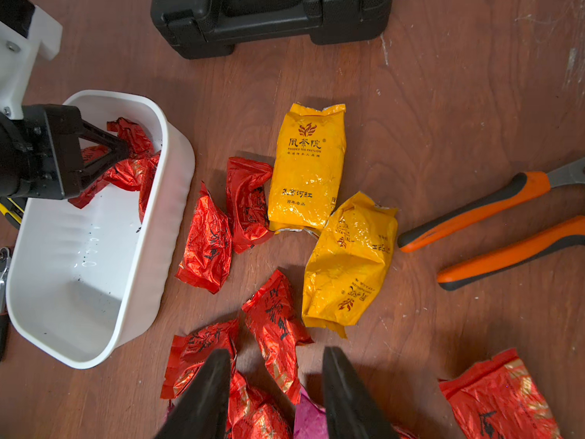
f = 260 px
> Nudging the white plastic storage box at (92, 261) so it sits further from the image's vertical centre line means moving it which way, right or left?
left
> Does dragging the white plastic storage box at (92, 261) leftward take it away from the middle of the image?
yes
